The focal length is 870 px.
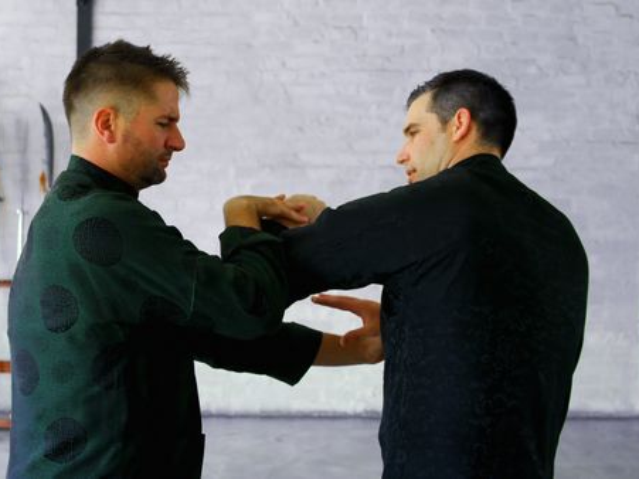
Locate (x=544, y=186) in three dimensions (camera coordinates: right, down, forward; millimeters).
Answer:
(1387, -328, 5396)

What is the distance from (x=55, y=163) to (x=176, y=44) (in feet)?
3.39

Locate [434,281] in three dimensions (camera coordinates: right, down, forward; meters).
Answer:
(0.19, 0.07, 1.45)

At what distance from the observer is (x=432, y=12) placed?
5356 millimetres

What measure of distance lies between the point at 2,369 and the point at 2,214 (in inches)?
36.9

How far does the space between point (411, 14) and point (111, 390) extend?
4393 mm

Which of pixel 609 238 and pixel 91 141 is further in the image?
pixel 609 238

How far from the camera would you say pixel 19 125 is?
5239mm

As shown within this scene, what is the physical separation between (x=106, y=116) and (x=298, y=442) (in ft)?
11.3

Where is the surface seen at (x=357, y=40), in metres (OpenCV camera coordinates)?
(0.23, -1.22, 5.32)

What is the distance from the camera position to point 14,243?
17.2 feet

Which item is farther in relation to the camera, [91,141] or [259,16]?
[259,16]

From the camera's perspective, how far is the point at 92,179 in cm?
149

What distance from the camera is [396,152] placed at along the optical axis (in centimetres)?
539

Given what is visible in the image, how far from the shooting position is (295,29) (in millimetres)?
5326

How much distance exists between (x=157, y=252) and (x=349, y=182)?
13.2 feet

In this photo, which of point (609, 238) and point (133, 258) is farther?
point (609, 238)

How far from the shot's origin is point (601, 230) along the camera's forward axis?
17.8ft

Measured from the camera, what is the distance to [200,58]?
17.4 ft

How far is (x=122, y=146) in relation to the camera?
1.52 meters

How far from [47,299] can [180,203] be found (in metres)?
3.95
